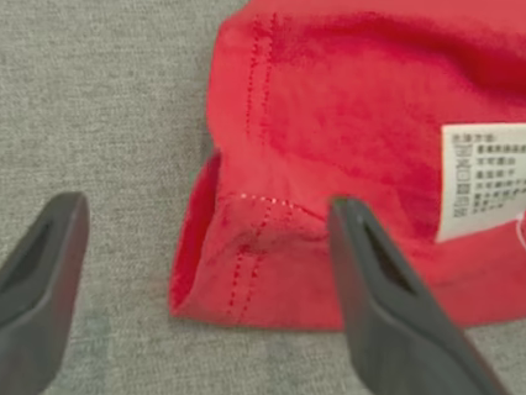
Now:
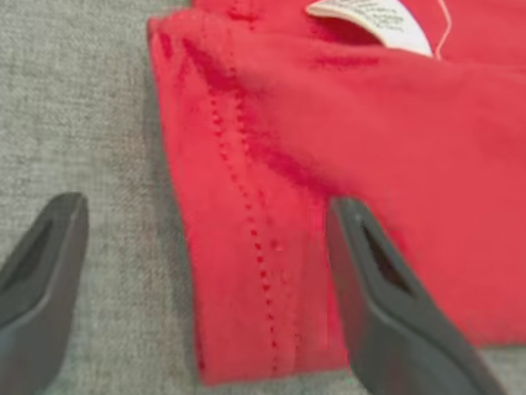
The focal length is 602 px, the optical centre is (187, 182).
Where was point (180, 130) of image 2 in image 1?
out of view
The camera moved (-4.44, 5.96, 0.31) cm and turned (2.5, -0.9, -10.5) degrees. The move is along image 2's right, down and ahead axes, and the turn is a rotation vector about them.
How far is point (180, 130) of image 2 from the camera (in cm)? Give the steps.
Same point in image 1: out of view, so can't triangulate
Depth ≈ 12.4 cm
